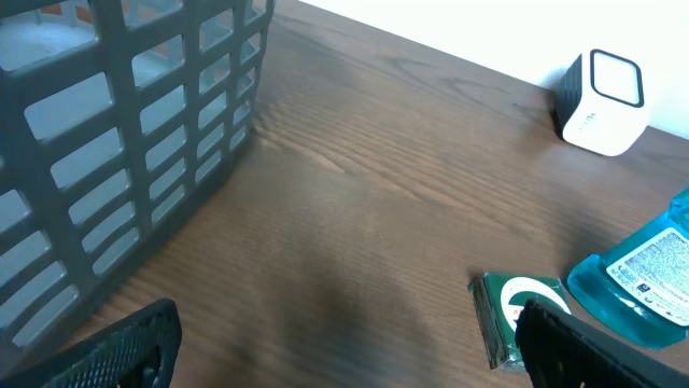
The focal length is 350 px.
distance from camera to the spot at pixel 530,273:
29.5 centimeters.
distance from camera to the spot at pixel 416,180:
33.9 centimeters.
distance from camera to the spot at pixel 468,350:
23.6 centimeters.
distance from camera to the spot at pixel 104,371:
7.0 centimeters.
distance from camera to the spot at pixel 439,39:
55.8 centimeters.
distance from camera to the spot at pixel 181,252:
23.4 centimeters.
